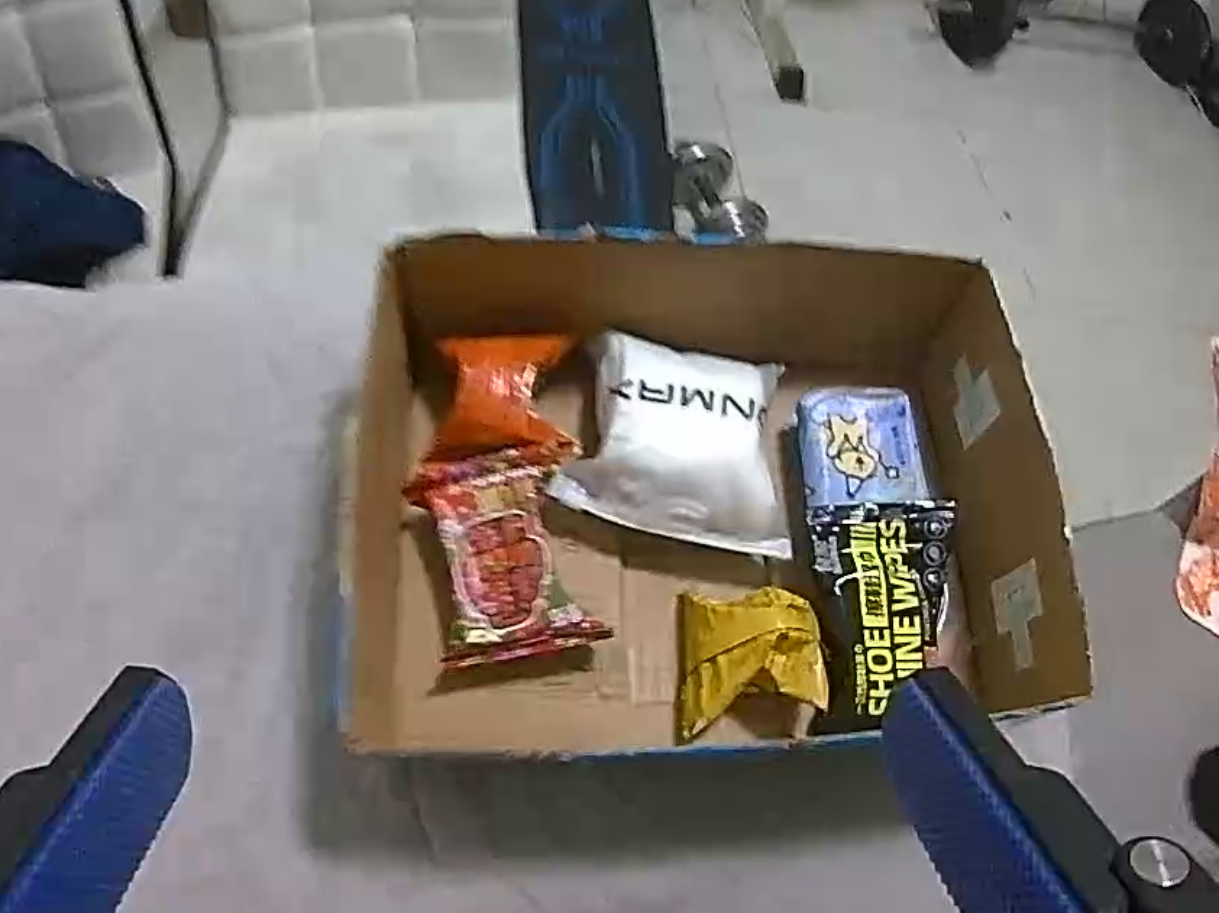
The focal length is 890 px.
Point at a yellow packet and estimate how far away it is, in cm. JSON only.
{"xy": [744, 651], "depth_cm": 40.1}
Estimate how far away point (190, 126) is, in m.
1.086
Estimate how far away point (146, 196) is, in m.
1.024
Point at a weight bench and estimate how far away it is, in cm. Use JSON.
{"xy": [584, 73], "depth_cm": 155.3}
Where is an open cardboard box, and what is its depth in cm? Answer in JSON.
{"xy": [368, 534], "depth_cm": 38.7}
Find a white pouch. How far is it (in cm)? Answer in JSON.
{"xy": [685, 440], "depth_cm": 44.2}
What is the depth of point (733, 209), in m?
1.459
